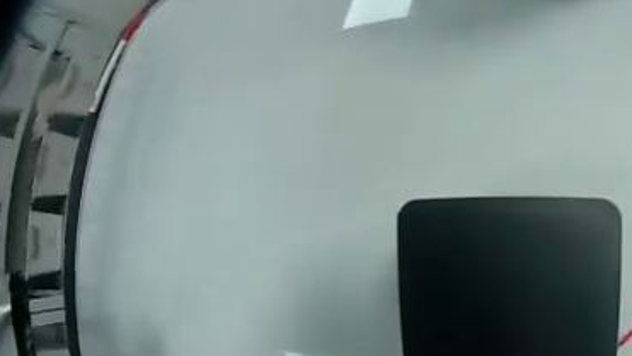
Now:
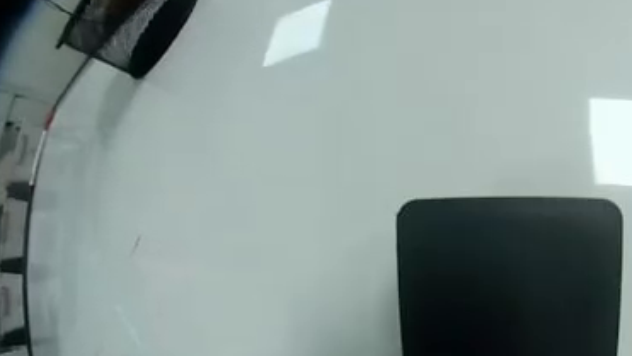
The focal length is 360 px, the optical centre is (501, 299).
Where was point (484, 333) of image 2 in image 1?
moved
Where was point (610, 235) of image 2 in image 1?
on the gripper
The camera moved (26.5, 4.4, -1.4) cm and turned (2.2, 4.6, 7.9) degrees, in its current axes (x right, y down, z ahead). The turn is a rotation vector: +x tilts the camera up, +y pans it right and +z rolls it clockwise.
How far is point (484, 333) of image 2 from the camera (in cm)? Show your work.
In image 1: it moved, so can't triangulate
Depth ≈ 7.1 cm
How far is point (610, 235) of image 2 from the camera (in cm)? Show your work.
In image 1: it moves with the camera, so can't triangulate
Depth ≈ 7.0 cm
